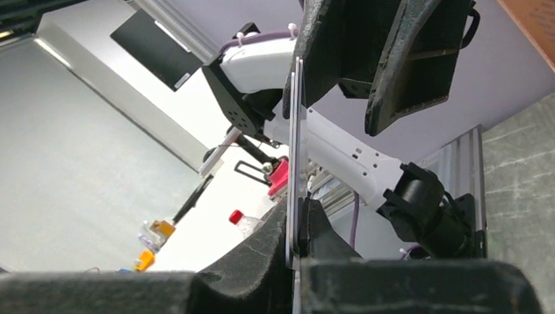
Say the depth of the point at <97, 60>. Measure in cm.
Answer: 332.1
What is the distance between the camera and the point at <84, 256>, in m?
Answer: 2.736
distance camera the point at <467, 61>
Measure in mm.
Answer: 659
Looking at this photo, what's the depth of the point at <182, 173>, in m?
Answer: 3.474
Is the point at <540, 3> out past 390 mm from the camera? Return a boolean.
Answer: True
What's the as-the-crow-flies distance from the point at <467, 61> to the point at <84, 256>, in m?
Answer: 2.787
